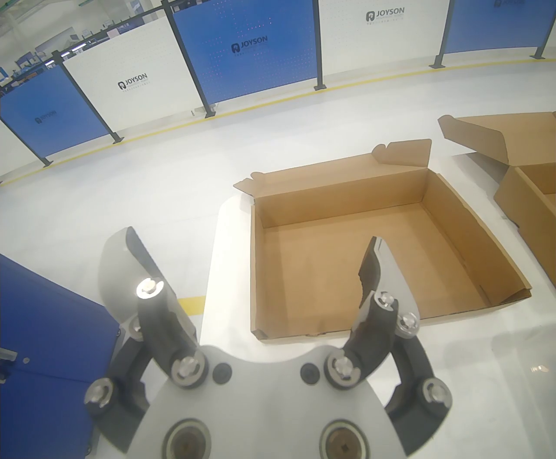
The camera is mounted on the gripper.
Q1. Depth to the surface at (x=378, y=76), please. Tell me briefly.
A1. 2.51 metres or so.

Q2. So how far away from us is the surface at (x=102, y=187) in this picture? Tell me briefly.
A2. Roughly 2.26 metres from the viewpoint.

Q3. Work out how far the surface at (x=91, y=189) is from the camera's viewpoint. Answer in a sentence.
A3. Its depth is about 2.31 metres.

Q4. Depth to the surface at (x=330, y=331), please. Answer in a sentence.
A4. It's 0.28 metres away.

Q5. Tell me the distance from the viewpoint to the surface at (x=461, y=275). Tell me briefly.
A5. Somewhere near 0.28 metres.

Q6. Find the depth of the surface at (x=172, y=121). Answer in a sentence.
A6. The depth is 3.01 metres.

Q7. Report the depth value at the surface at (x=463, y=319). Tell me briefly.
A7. Around 0.25 metres.

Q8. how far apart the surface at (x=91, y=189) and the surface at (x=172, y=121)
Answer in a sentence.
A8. I get 1.47 metres.

